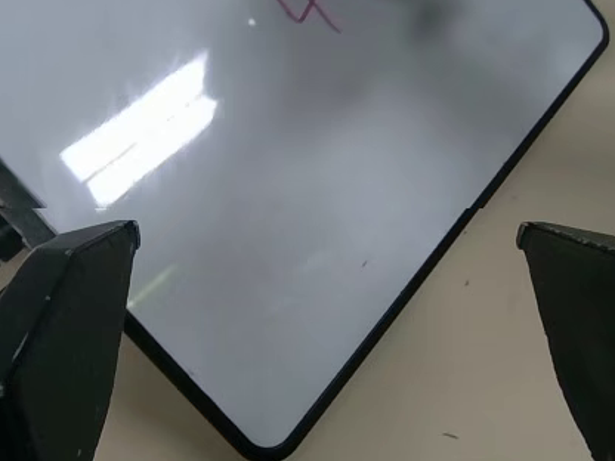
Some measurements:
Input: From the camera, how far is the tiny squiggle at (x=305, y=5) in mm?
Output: 217 millimeters
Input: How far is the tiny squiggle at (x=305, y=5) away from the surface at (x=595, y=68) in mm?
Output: 217 millimeters
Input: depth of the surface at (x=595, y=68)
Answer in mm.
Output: 347 millimeters
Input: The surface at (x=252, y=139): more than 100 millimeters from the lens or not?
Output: yes
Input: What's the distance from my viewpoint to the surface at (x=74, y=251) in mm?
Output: 77 millimeters
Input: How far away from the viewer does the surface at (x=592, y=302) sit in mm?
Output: 85 millimeters
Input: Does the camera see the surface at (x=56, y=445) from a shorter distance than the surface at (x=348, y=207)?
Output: yes
